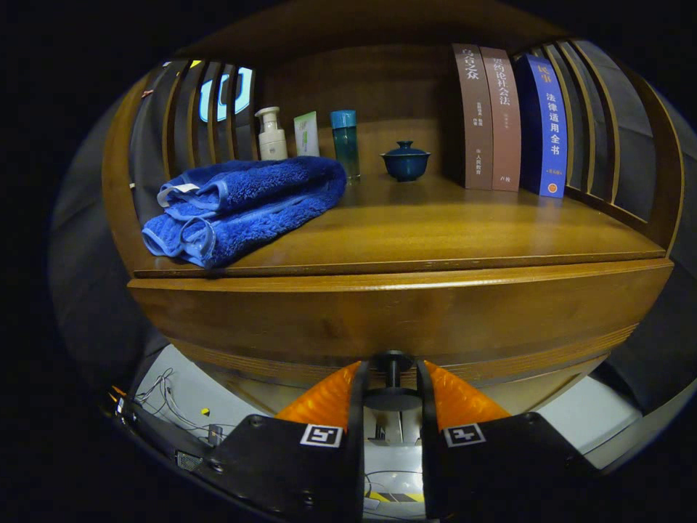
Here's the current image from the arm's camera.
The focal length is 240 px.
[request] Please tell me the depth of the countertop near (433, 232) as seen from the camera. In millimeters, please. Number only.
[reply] 140
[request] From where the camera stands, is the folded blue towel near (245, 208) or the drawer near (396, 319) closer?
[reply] drawer
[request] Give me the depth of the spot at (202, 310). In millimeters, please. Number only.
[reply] 138
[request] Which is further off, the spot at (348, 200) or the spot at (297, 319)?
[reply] spot at (348, 200)
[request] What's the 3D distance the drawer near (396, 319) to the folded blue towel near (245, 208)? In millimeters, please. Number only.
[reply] 139
